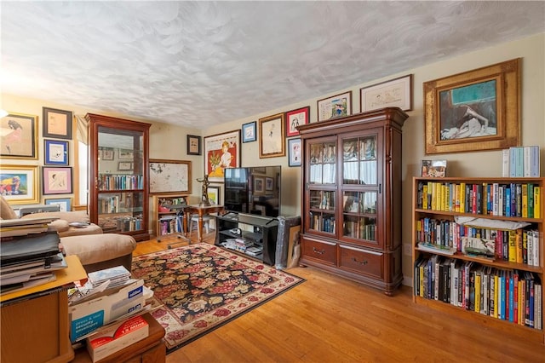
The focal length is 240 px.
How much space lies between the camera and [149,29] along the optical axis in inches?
69.1

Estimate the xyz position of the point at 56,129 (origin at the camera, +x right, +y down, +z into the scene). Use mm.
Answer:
(-3169, -756, 3482)

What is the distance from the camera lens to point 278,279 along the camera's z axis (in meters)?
2.55

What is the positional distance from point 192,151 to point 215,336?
3956 mm

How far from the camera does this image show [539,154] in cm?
168

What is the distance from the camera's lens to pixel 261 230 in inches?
133

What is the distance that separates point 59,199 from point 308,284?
12.3ft

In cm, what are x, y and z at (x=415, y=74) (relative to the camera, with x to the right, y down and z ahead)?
(143, -108, 239)

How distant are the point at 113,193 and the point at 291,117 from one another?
3.09 meters

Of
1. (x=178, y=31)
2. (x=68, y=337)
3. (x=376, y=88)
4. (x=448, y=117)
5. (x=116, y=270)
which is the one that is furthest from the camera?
(x=376, y=88)

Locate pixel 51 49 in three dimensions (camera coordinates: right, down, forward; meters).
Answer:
(-1.90, -1.13, 2.04)

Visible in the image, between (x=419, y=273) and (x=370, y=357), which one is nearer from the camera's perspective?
(x=370, y=357)

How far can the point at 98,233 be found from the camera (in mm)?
2576

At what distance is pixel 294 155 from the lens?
3398mm

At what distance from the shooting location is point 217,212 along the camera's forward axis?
418cm

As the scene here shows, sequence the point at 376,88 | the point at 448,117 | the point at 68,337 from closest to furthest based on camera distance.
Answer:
the point at 68,337
the point at 448,117
the point at 376,88

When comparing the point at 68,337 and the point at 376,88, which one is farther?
the point at 376,88

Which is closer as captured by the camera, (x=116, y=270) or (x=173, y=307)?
(x=116, y=270)

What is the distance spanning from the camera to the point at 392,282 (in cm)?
223

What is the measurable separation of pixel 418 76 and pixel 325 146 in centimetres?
113

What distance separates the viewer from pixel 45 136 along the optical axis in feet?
11.1

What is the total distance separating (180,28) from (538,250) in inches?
118

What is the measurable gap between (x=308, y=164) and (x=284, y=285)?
1.37 metres
